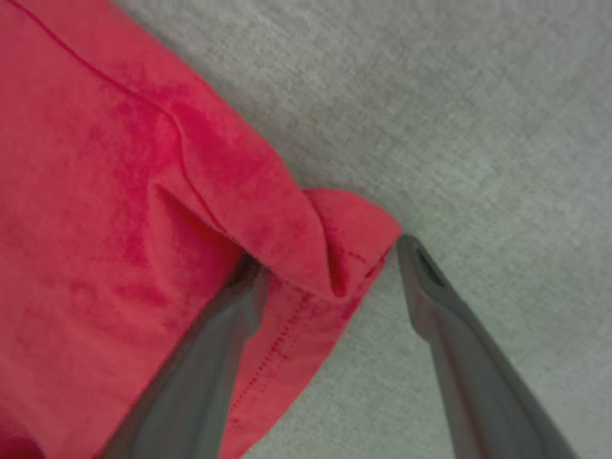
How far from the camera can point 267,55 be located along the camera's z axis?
0.262ft

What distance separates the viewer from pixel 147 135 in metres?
0.09

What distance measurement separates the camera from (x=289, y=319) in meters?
0.10

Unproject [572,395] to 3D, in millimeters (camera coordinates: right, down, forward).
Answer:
(116, 73, 124)

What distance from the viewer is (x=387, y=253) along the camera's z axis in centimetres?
9.3

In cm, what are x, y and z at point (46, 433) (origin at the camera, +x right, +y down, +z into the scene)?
(-9.5, 7.5, 11.7)

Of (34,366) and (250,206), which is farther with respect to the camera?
(34,366)

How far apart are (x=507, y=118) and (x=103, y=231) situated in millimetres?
121

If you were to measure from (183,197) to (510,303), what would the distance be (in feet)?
0.37

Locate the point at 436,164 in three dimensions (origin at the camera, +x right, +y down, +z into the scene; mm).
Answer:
(38, -19, 89)

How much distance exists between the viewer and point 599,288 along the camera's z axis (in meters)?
0.10

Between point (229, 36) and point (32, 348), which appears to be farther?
point (32, 348)

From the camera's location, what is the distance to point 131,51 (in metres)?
0.08

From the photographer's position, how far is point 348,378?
0.12 meters

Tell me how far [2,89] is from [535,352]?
0.620ft

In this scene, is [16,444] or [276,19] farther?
[16,444]

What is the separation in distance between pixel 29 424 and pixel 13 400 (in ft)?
0.04

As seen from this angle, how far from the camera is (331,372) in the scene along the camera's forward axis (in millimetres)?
116

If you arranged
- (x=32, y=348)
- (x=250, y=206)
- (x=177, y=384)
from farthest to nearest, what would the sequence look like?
(x=32, y=348) > (x=250, y=206) > (x=177, y=384)

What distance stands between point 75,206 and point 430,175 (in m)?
0.10

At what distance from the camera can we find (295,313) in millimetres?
100

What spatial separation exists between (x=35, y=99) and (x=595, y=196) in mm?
165

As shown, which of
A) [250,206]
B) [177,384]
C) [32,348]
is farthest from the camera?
[32,348]
